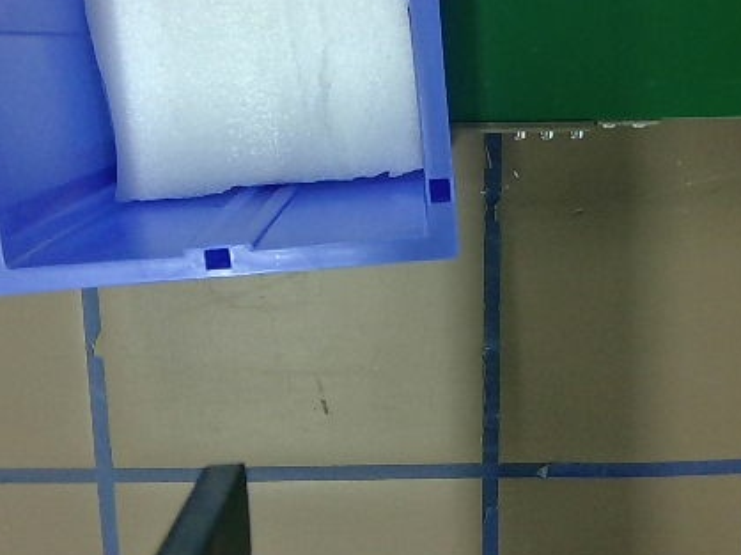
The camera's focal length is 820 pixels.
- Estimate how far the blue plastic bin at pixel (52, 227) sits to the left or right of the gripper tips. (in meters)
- Left 0.188 meters.
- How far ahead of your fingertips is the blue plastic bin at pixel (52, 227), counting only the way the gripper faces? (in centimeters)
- 22.0 centimeters.
